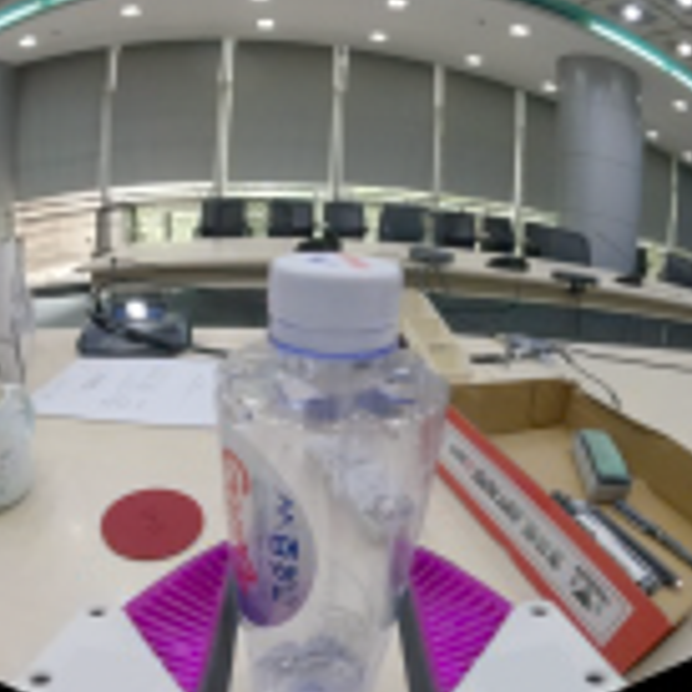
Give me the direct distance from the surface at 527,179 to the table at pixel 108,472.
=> 22ft
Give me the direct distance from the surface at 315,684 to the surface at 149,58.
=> 19ft
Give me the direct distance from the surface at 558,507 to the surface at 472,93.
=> 21ft
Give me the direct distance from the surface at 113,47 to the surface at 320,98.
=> 9ft
